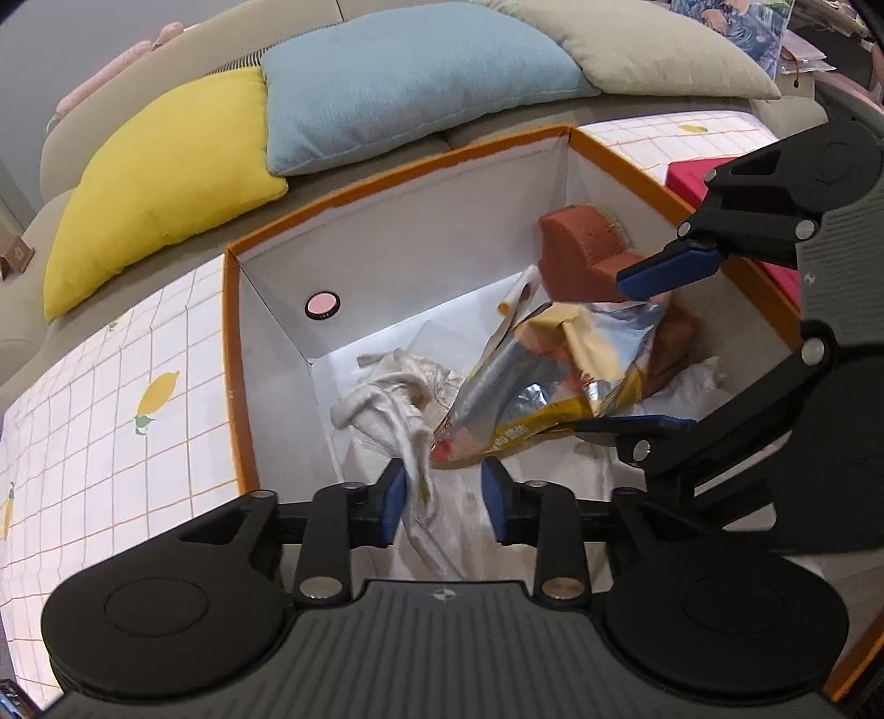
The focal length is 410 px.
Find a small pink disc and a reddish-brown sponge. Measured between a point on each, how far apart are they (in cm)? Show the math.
Small pink disc: pixel (321, 305), depth ≈ 25.0 cm
Reddish-brown sponge: pixel (579, 244), depth ≈ 20.9 cm
Offset across the image ≈ 15.4 cm
Depth offset = 25.0 - 20.9 = 4.1 cm
Total distance = √(offset across the image² + depth offset²) = √(15.4² + 4.1²) = 15.9 cm
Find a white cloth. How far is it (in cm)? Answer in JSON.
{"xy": [109, 388], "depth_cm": 32.1}
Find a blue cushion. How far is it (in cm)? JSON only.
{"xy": [408, 72], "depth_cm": 38.8}
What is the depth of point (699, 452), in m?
0.093
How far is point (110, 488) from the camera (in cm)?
25.9
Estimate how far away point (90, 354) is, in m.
0.356
